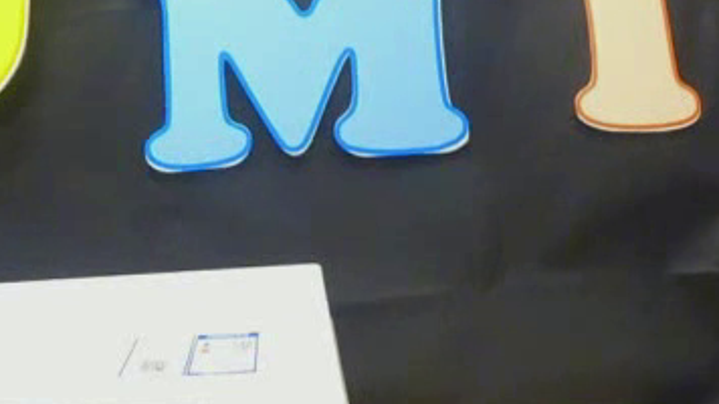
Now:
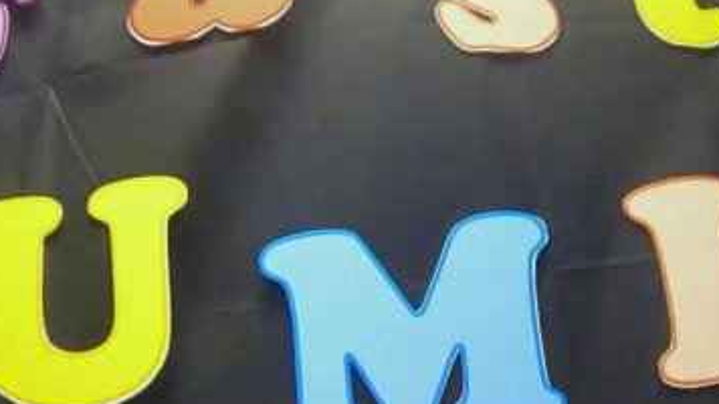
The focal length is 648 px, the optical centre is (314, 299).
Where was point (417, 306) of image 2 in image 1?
[304, 7]
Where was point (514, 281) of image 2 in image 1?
out of view
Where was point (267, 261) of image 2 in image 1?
out of view
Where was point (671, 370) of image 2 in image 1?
[589, 108]
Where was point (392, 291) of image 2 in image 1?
out of view
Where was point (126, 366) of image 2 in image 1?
out of view
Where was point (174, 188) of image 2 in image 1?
out of view
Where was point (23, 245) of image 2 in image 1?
out of view
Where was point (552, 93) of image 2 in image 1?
out of view
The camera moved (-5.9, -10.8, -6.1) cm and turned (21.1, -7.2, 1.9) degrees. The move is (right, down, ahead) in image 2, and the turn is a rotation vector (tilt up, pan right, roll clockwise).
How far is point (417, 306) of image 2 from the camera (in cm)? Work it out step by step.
Match in image 1: (304, 7)
Lens distortion: too large to triangulate
Depth ~ 78.4 cm
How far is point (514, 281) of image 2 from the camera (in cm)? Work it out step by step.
Match in image 1: out of view, so can't triangulate
Depth ~ 77.9 cm
